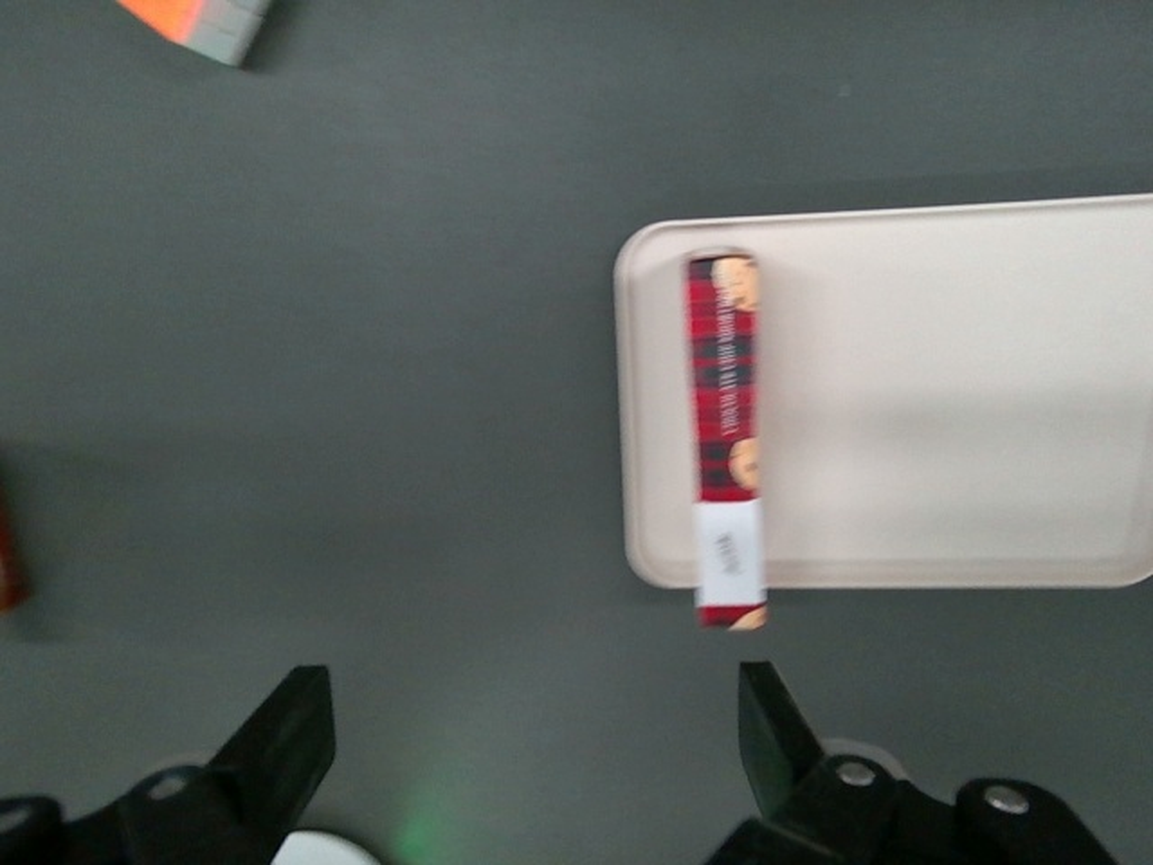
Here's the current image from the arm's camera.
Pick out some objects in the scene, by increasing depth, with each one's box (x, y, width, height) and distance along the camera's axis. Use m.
1. red object: [685, 250, 82, 379]; 0.403 m
2. white tray: [616, 195, 537, 392]; 0.458 m
3. red object: [0, 503, 29, 108]; 0.580 m

